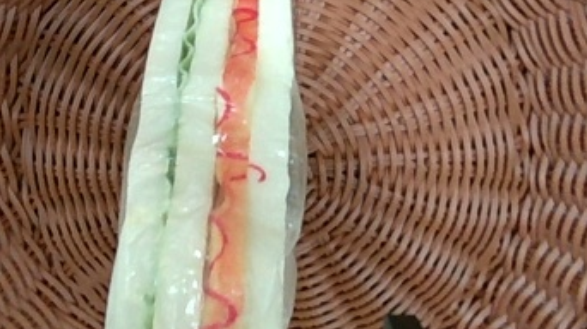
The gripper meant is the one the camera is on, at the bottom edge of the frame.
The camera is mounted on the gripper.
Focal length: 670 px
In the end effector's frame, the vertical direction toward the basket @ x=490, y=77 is up.
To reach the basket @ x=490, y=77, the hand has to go right.
